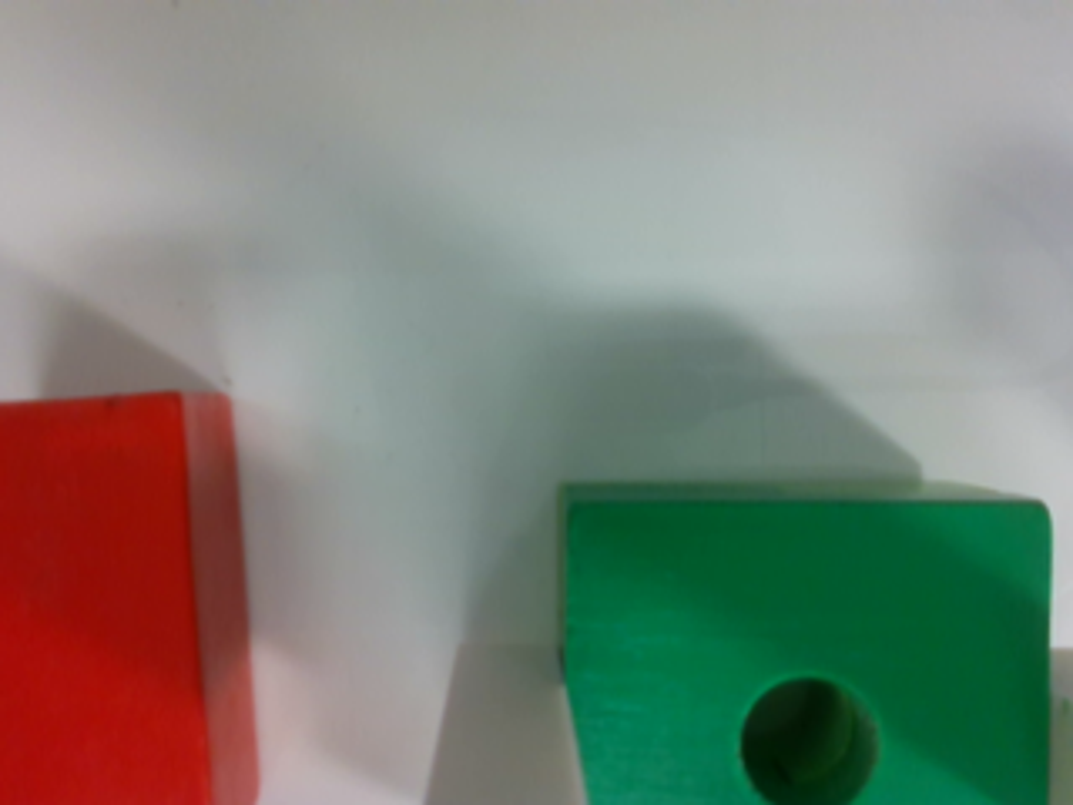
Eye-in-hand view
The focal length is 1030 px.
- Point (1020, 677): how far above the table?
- It's 3.6cm up.
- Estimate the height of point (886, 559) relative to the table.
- It's 3.7cm up.
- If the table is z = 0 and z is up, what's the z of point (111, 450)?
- Its height is 2.8cm.
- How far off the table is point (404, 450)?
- It's 0.0cm up.
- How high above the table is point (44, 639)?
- It's 2.9cm up.
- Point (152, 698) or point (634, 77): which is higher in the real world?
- It's point (152, 698).
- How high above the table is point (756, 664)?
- It's 3.5cm up.
